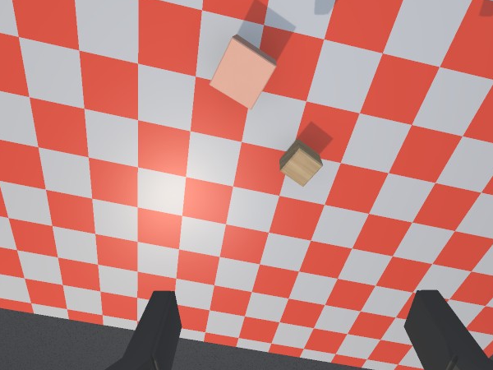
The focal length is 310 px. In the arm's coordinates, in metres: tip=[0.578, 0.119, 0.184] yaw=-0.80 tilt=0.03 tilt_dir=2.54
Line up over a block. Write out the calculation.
Block: pixel (300, 163)
Going straight down, the gripper lands at: (281, 151)
Gap right in the picture ≈ 0.016 m
Gap up in the picture ≈ 0.000 m
Picture right, in the arm's axes = (cos(yaw), sin(yaw)) = (cos(-0.80), sin(-0.80)) = (0.697, -0.717)
Picture up, in the arm's axes = (-sin(yaw), cos(yaw)) = (0.717, 0.697)
Move = gap right * picture right + gap up * picture up = 0.016 * (0.697, -0.717) + 0.000 * (0.717, 0.697) = (0.011, -0.011) m
New position = tip + move = (0.578, 0.119) + (0.011, -0.011) = (0.589, 0.108) m
Length of the move = sqrt(0.011^2 + (-0.011)^2) = 0.016 m
Lined up to begin with (within 0.02 m)? 0.016 < 0.02, so yes
